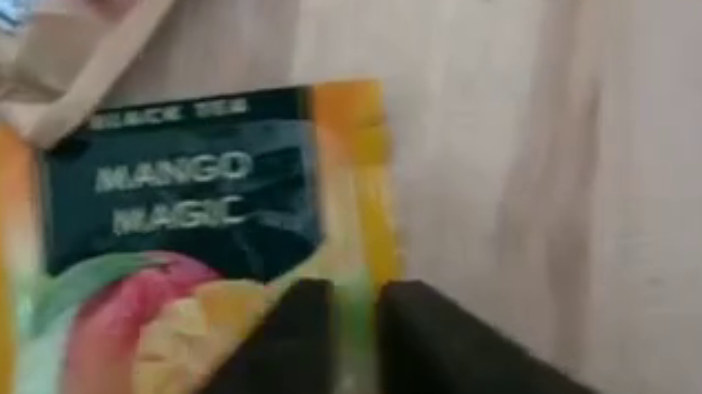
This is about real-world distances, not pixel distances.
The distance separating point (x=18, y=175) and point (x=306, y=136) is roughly 0.04 m.
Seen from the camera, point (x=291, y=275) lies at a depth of 0.10 m.
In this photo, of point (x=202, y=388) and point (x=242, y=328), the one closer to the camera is point (x=202, y=388).
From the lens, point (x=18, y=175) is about 0.10 m away.
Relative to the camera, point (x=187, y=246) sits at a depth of 0.10 m.
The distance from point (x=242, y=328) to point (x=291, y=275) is 0.01 m.
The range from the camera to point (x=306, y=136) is 0.10 m.
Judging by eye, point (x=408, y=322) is 0.09 m from the camera.
